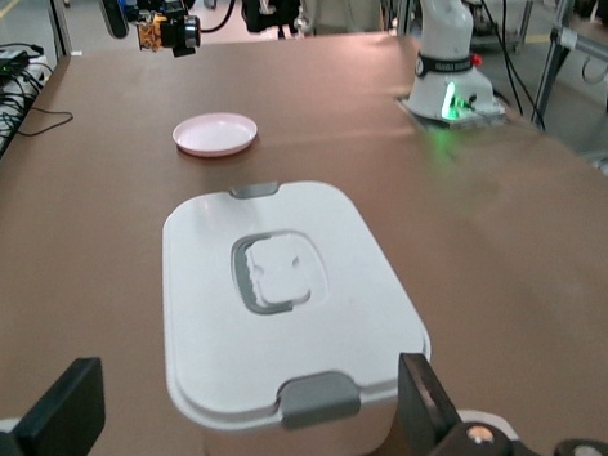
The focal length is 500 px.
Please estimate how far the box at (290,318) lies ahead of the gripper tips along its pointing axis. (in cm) ~30.3 cm
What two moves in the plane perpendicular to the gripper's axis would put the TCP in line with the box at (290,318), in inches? right: 0.6 in, then down: 4.0 in
